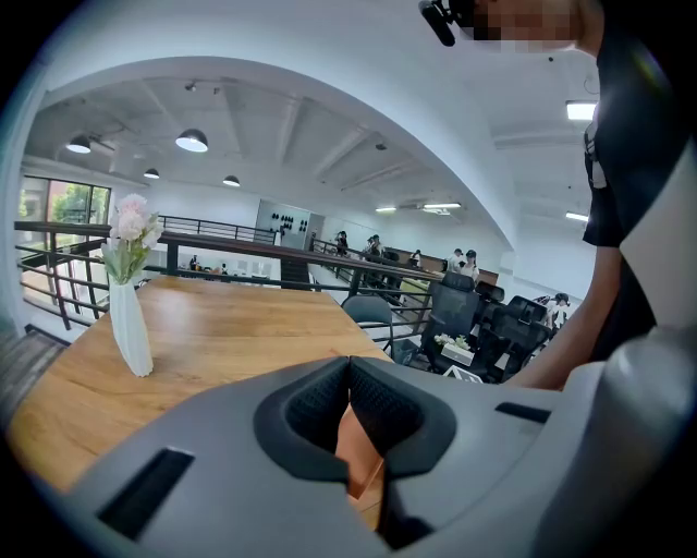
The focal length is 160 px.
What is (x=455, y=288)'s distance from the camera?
1586 mm

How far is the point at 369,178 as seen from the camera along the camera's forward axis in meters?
5.09

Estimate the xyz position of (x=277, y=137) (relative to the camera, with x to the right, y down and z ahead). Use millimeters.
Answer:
(-2088, -4103, 3730)

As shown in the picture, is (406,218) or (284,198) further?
(406,218)

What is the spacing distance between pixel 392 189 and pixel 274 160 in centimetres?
443.2

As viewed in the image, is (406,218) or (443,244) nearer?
(443,244)

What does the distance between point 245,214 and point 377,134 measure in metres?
5.04

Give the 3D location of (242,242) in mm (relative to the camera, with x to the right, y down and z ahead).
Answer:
(-648, -215, 892)

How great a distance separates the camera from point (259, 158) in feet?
15.01

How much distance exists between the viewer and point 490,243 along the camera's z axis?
427.2cm

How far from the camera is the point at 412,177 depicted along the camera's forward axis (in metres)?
4.42

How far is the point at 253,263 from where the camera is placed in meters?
4.64

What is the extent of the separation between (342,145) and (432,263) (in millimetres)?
4775

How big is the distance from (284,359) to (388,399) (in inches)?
18.56

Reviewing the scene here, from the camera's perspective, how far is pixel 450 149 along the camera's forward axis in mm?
1444

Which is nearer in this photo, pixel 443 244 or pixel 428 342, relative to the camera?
pixel 428 342

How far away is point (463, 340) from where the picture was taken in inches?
55.82

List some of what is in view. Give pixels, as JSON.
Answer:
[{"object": "box", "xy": [358, 452]}]
